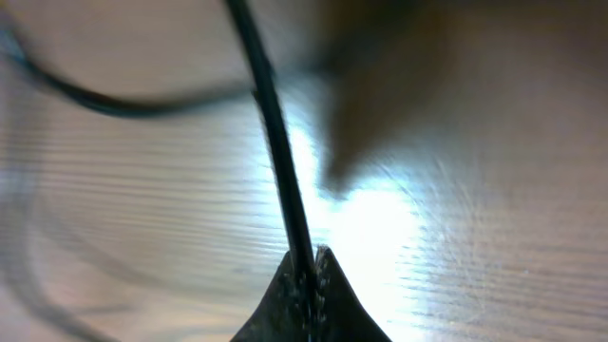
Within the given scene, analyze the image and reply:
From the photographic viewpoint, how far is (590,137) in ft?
0.26

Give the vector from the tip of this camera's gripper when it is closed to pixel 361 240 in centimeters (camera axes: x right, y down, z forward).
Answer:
(2.3, -0.8, 2.0)

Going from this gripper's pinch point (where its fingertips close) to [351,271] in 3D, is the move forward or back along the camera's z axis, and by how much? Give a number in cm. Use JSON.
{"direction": "forward", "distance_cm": 2.9}

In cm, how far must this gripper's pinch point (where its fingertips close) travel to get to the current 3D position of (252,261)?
4.5

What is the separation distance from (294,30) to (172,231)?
10.1 cm

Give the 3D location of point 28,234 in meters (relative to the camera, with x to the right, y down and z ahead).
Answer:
(-0.148, 0.035, 0.165)

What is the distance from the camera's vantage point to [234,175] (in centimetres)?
11.3

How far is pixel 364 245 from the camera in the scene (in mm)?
116

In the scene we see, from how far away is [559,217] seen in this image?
0.305 feet

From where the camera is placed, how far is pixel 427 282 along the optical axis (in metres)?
0.12

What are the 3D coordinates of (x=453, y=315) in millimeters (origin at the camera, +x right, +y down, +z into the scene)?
(62, 59, 124)

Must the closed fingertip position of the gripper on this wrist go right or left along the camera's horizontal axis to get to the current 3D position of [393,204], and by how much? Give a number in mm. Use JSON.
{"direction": "right", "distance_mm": 31}

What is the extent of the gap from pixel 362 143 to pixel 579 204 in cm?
6.6

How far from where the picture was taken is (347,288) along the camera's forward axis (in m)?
0.07

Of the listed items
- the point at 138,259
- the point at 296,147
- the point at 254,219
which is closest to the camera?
the point at 296,147

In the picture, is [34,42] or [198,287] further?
[198,287]

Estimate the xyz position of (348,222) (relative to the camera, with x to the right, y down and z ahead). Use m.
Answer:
(0.017, 0.019, 0.112)

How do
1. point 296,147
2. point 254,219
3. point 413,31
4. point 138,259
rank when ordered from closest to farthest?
point 413,31 → point 296,147 → point 254,219 → point 138,259

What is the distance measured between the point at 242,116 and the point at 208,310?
0.12 m

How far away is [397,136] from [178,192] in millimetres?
87

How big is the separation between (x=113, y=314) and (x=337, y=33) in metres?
0.21

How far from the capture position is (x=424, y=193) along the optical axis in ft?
0.33

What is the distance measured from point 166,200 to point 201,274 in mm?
43

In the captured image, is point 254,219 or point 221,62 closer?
point 221,62

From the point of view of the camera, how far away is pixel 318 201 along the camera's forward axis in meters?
0.11

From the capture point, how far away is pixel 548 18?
7.0 cm
